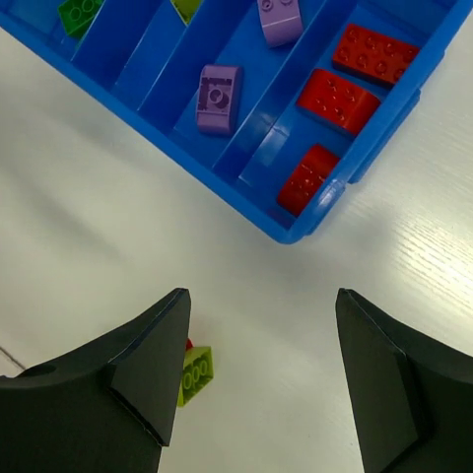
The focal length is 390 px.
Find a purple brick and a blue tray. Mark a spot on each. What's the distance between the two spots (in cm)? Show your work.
Purple brick: at (221, 81), depth ≈ 33.5 cm
Blue tray: at (138, 59), depth ≈ 37.8 cm
Gap across the image ≈ 9.5 cm
Depth gap = 37.8 − 33.5 = 4.3 cm
Straight-line distance = √(gap across the image² + depth gap²) = √(9.5² + 4.3²) = 10.4 cm
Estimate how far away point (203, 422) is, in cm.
37.7
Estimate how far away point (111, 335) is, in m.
0.097
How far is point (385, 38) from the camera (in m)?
0.300
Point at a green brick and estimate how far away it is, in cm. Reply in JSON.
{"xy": [197, 365], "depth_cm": 34.7}
